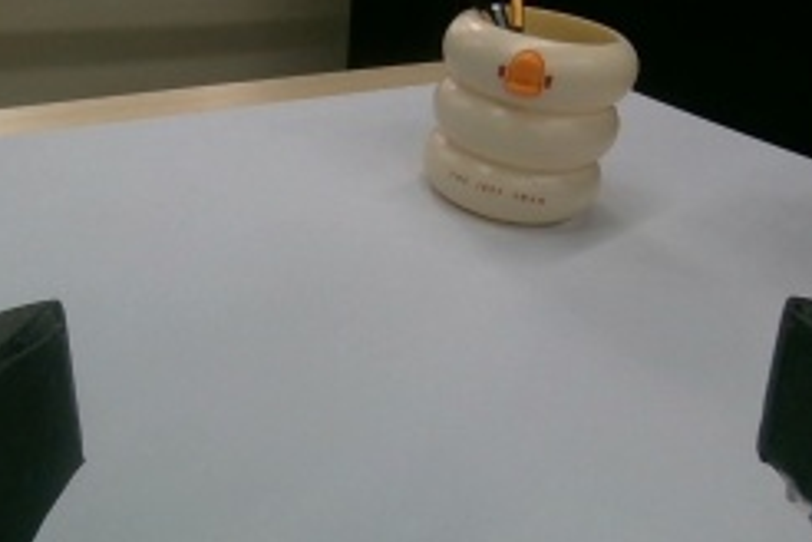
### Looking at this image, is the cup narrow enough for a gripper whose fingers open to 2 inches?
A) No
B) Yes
A) No

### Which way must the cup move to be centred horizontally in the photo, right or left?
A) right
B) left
B) left

